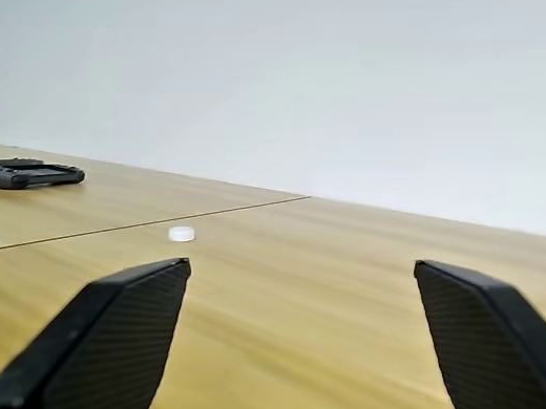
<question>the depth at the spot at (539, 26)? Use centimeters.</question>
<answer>43.6</answer>
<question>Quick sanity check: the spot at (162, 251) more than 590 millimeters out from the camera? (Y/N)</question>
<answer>N</answer>
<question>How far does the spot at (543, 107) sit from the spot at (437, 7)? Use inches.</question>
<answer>8.5</answer>
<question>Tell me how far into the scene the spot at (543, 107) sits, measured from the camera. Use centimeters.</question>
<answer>45.0</answer>
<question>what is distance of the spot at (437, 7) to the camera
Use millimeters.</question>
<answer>487</answer>
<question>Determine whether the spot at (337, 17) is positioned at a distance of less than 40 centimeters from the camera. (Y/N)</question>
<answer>N</answer>
